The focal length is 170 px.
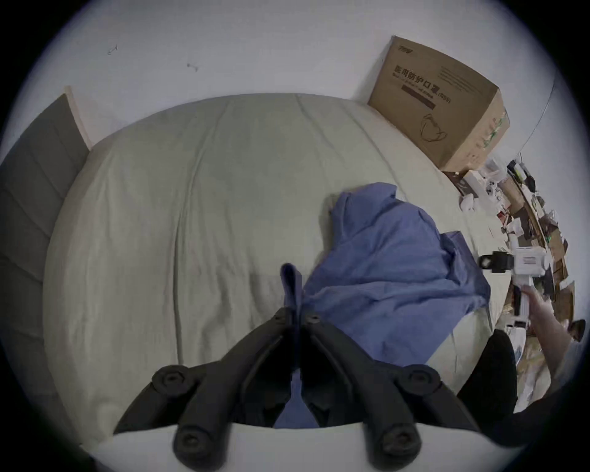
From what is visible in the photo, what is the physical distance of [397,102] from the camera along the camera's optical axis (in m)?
0.619

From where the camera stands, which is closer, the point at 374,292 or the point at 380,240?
the point at 374,292

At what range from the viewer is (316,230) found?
29.0cm

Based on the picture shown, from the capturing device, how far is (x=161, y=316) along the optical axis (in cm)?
18.3

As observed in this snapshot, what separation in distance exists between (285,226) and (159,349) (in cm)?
27.4

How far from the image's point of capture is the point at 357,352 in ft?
0.202

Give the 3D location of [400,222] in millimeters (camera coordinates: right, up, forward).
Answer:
(214, 30, 314)

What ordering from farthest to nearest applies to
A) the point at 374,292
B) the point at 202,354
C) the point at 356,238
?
the point at 356,238 > the point at 374,292 > the point at 202,354

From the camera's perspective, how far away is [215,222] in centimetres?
26.7

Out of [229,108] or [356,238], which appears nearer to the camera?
[356,238]

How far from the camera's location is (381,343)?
205 millimetres

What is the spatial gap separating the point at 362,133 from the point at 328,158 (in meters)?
0.257

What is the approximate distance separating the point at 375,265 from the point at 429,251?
0.154 metres

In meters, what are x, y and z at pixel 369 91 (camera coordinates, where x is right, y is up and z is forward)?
(0.431, 0.844, 0.726)

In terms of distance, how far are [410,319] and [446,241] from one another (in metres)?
0.224

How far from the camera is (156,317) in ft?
0.590

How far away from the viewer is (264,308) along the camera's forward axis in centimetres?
21.8

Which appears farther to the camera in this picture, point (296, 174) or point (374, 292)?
point (296, 174)

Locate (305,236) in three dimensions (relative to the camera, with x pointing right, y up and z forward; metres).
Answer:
(0.016, 0.000, 0.281)

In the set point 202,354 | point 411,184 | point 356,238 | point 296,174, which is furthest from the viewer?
point 411,184

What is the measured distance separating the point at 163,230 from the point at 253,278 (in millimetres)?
181

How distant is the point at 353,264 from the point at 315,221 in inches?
3.79

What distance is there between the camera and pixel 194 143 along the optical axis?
1.196 feet
